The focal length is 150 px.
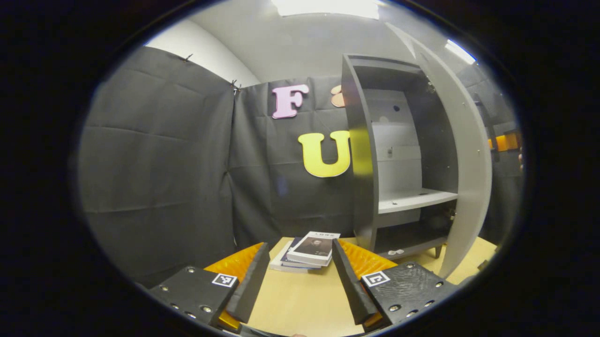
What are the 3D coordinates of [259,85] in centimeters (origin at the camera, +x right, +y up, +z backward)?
(-35.5, 86.8, -112.7)

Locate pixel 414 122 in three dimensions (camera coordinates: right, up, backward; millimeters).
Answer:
(665, 311, -629)

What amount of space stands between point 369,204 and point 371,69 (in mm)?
634

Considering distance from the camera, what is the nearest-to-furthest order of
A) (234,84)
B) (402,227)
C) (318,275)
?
1. (318,275)
2. (402,227)
3. (234,84)

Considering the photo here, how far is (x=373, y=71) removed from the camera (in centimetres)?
46.6

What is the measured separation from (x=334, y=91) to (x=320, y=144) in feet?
1.758

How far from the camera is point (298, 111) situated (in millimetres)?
1069

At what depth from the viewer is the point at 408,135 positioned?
0.645 m

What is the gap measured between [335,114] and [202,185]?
3.523 feet

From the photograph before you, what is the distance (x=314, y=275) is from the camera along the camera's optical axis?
501 millimetres

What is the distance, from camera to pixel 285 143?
1.054 metres

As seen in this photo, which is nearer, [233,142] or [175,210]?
[175,210]

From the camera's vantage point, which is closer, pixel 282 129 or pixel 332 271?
pixel 332 271

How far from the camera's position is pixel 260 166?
1.056 meters

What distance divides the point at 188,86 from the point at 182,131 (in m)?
0.379

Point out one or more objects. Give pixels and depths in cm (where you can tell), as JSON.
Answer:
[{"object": "cabinet", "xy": [370, 187], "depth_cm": 44.6}, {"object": "tabletop", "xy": [300, 299]}]

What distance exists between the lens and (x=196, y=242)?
619 millimetres

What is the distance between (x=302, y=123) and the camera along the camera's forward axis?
3.466ft
